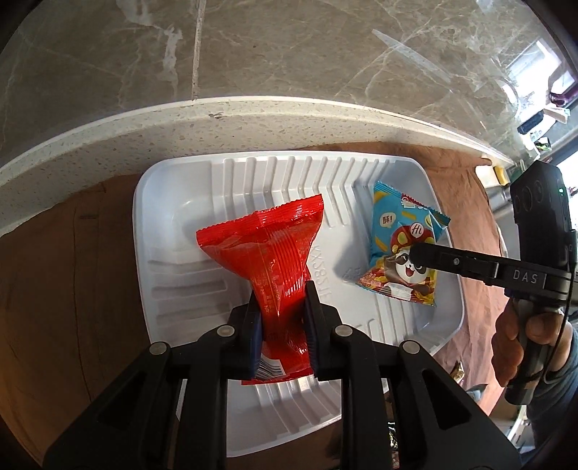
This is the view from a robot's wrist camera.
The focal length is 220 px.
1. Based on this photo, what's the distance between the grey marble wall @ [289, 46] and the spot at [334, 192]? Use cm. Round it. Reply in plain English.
Going straight from the grey marble wall @ [289, 46] to the spot at [334, 192] covers 13 cm.
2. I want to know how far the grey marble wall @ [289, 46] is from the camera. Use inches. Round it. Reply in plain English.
The grey marble wall @ [289, 46] is at a depth of 4 in.
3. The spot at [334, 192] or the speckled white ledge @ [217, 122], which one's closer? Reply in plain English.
Of the two, the speckled white ledge @ [217, 122] and the spot at [334, 192], the one nearest the camera is the speckled white ledge @ [217, 122].
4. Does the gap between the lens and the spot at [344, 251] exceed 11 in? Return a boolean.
false
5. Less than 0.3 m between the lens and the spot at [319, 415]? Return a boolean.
true
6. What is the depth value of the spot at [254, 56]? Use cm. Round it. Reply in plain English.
From the viewpoint of this photo, the spot at [254, 56] is 10 cm away.
